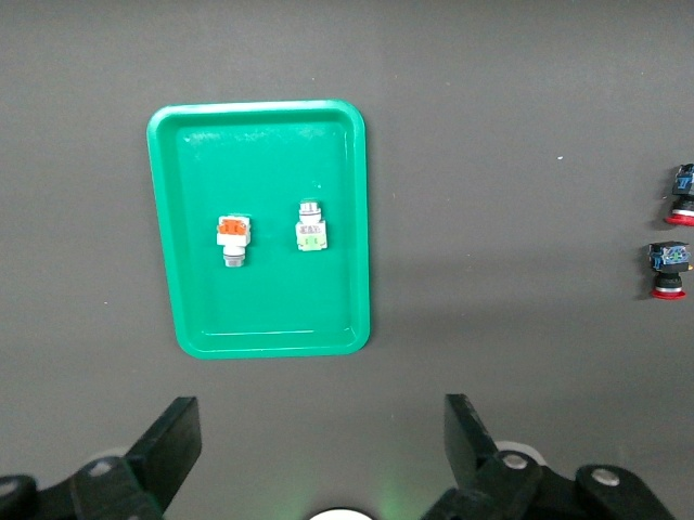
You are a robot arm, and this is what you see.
(1) How far back from the lens is pixel <316, 453>?
A: 65.2cm
B: 17.9cm
C: 124.5cm
D: 34.2cm
Solution: A
(2) Depth check: which is nearer the camera, pixel <601, 264> or pixel <493, 469>?
A: pixel <493, 469>
B: pixel <601, 264>
Solution: A
(3) distance from camera to pixel <454, 122>?
A: 75.3cm
B: 53.3cm
Solution: B
(4) How far does the camera sit from pixel <37, 18>?
A: 49.6cm
B: 27.6cm
Solution: A
(5) What is the depth value of pixel <0, 267>?
A: 113.2cm
B: 57.0cm
Solution: B
(6) What is the distance between the camera and pixel <202, 195>?
A: 37.1cm
B: 55.0cm
C: 25.0cm
D: 81.6cm
Solution: B
(7) For the log: distance between pixel <493, 469> and pixel <316, 453>?
A: 23.6cm
B: 37.9cm
C: 60.9cm
D: 97.7cm
Solution: C
